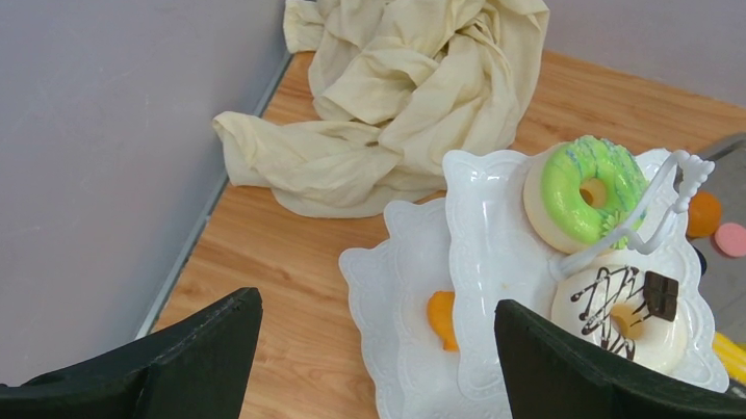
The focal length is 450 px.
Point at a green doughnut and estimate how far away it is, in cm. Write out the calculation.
Pixel: (587, 160)
Edge pixels: (560, 148), (621, 223)
Size in pixels = √((621 - 560)² + (223 - 148)²) = 97 px
Physical size ≈ 5.3 cm
Depth = focal length × physical size / size in pixels = 450 × 5.3 / 97 = 24.6 cm
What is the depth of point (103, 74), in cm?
36.4
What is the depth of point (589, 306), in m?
0.225
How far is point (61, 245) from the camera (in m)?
0.377
